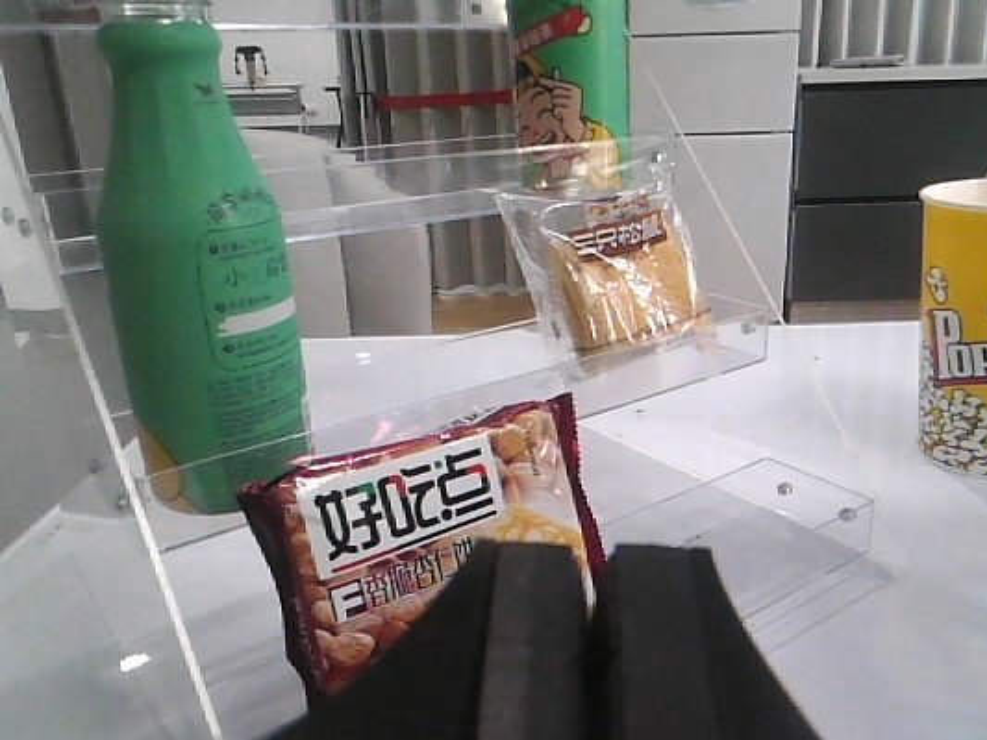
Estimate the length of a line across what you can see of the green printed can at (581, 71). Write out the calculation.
Actual span ~ 6.3 cm
Edges: (515, 74), (628, 69)
Span in the image = sqrt((628 - 515)**2 + (74 - 69)**2) = 113 px
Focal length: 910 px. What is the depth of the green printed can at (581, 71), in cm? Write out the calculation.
Depth = focal length * actual span / span in the image = 910 * 6.3 / 113 = 50.7 cm
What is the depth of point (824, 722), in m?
0.39
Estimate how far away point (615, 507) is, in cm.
57.7
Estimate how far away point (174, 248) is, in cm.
32.2
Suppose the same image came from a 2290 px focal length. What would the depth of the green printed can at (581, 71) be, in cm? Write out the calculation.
Depth = focal length * actual span / span in the image = 2290 * 6.3 / 113 = 127.7 cm
